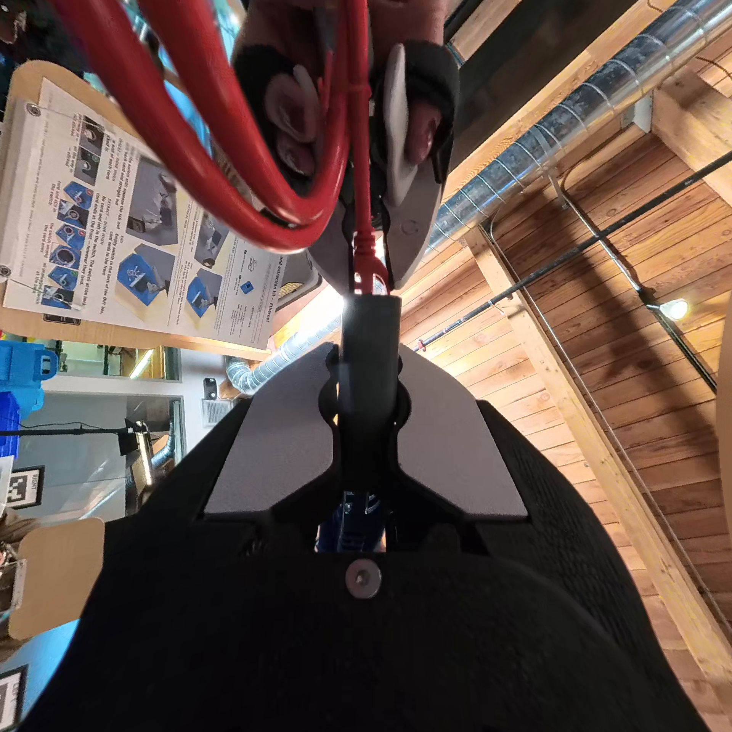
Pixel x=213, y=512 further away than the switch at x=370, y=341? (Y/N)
N
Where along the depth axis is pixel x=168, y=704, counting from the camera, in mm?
about 38 mm
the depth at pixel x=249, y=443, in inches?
about 3.1 in
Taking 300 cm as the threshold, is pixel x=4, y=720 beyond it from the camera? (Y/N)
N
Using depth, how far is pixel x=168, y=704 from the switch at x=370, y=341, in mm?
about 76 mm
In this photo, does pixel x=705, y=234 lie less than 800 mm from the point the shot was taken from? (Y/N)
N
